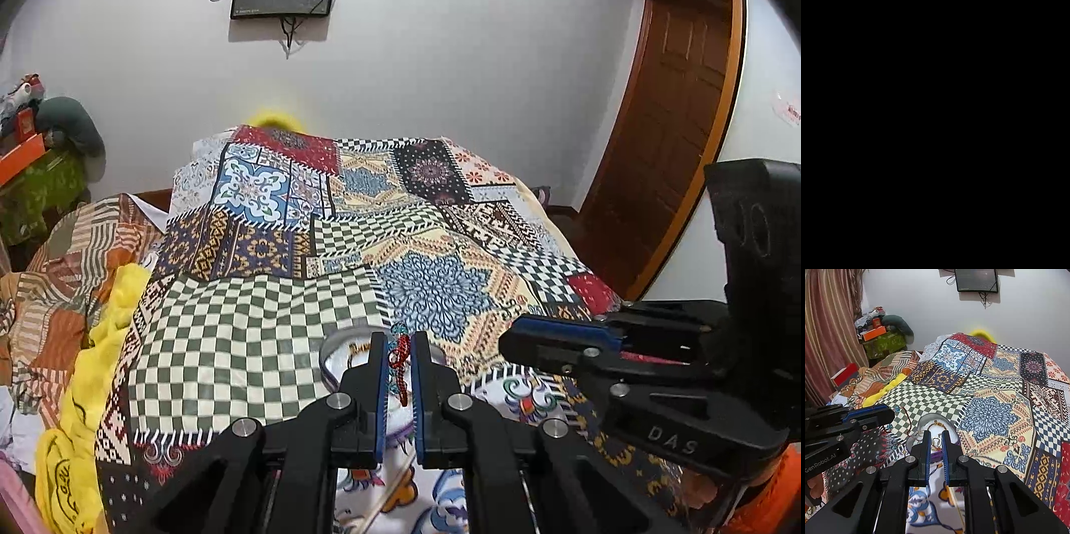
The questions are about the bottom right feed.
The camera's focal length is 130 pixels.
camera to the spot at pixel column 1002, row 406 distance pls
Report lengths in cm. About 27.4 centimetres.
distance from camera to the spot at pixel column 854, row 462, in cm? About 22.6 centimetres.
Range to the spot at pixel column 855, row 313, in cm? About 128.3 centimetres.
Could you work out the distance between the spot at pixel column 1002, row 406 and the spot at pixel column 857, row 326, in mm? About 1918 millimetres.
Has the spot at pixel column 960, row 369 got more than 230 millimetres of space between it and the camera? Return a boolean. True
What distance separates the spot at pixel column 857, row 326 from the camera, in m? About 1.261 metres.
